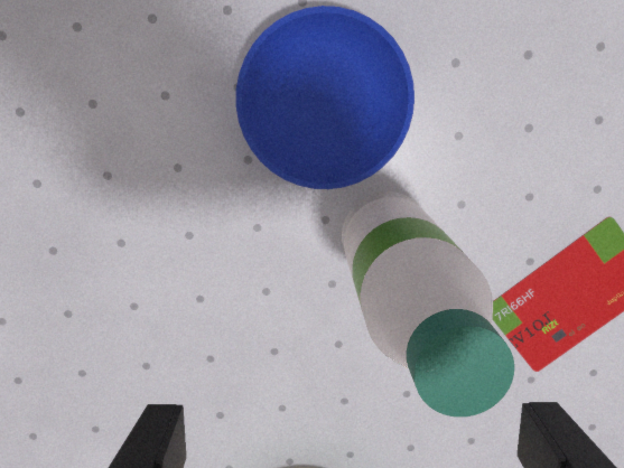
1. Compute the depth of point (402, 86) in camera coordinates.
The camera is 287 mm from point (402, 86).
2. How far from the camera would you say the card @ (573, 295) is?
Maybe 336 mm.
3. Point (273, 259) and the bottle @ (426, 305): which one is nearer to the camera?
Pretty sure it's the bottle @ (426, 305).
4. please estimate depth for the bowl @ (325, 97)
The camera is 300 mm from the bowl @ (325, 97).
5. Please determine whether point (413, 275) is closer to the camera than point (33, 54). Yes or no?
Yes
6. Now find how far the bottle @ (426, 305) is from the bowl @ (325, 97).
Looks like 145 mm.
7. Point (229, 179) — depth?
About 313 mm from the camera.
